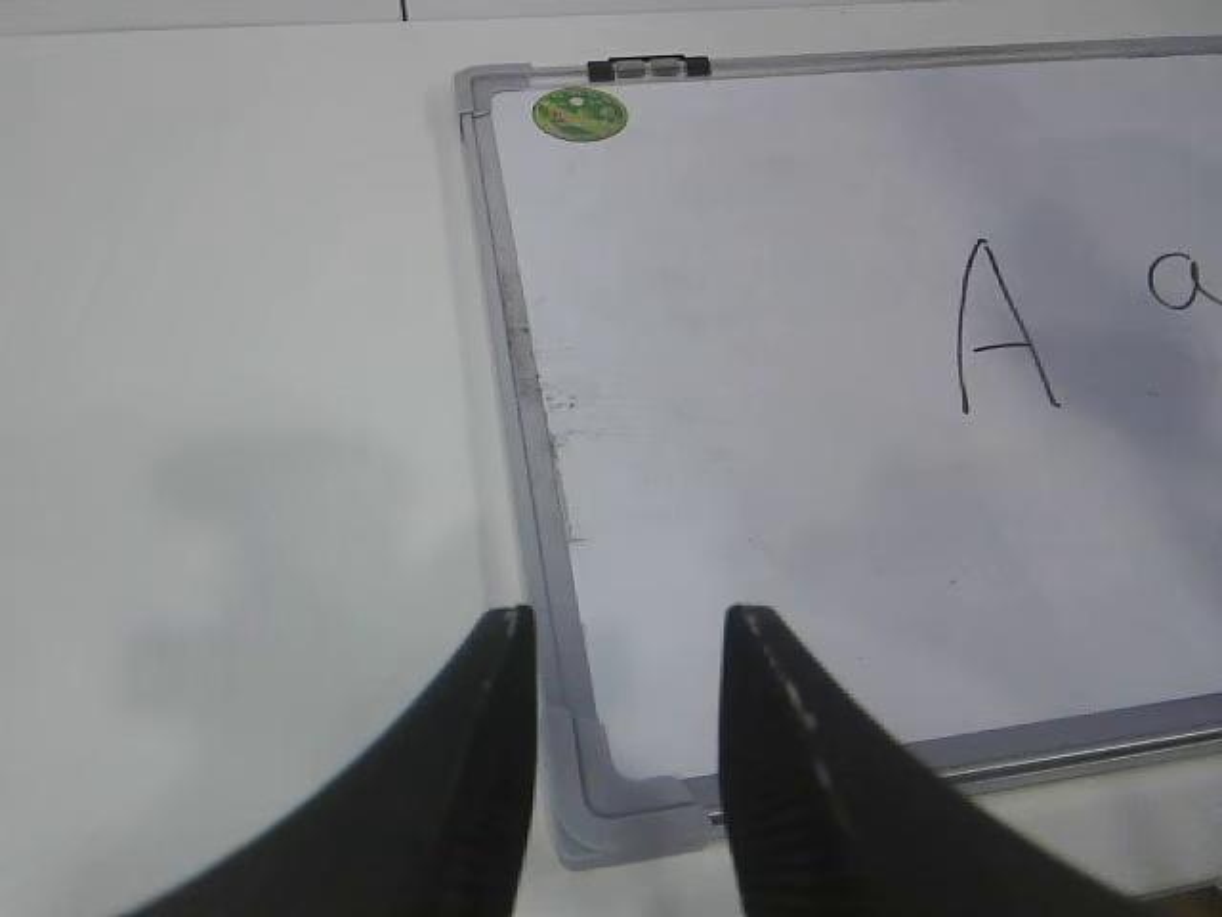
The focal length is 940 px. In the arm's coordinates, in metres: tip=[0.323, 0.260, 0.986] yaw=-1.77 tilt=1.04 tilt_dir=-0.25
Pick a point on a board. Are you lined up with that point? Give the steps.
Board: at (764, 287)
Going straight down, the gripper lands: below the picture
Error right in the picture ≈ 0.088 m
Error up in the picture ≈ 0.289 m
Picture right, in the arm's axes = (cos(yaw), sin(yaw)) = (cos(-1.77), sin(-1.77)) = (-0.198, -0.980)
Picture up, in the arm's axes = (-sin(yaw), cos(yaw)) = (0.980, -0.198)
Move = error right × picture right + error up × picture up = 0.088 × (-0.198, -0.980) + 0.289 × (0.980, -0.198) = (0.266, -0.143) m
Goal = tip + move = (0.323, 0.260) + (0.266, -0.143) = (0.589, 0.117) m
Length of the move = √(0.266² + (-0.143)²) = 0.302 m
Lined up (within 0.02 m)? 0.302 ≥ 0.02, so no
